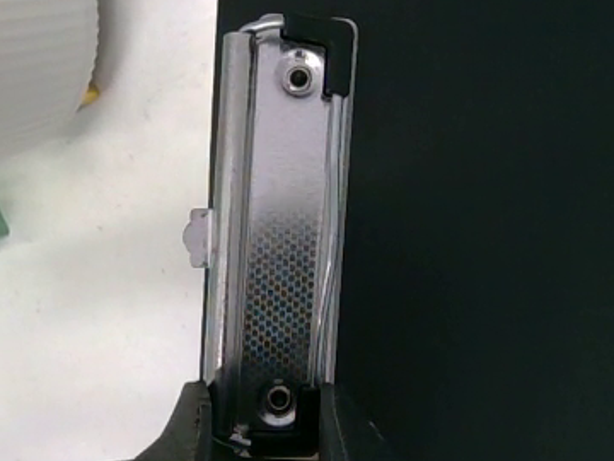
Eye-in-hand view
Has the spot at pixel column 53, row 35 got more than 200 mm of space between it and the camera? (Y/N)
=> Y
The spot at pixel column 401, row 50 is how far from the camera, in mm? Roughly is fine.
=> about 155 mm
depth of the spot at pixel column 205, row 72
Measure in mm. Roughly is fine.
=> about 289 mm
